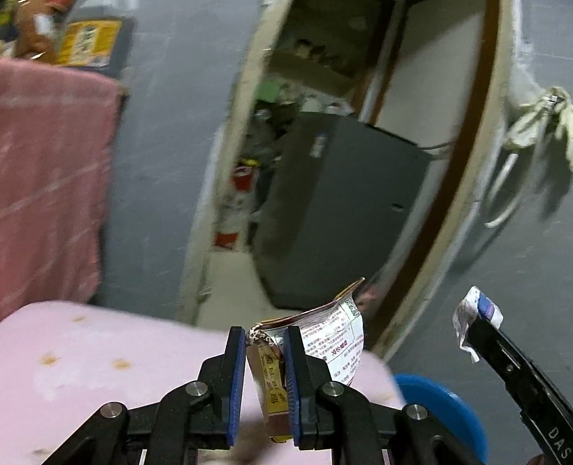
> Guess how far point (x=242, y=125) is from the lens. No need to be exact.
Depth: 55cm.
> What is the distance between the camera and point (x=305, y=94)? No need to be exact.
That's 172cm.
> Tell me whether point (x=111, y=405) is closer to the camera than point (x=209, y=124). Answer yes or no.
yes
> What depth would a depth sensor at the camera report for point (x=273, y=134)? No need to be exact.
It's 151cm away.
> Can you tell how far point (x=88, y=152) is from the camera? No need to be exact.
33cm from the camera.
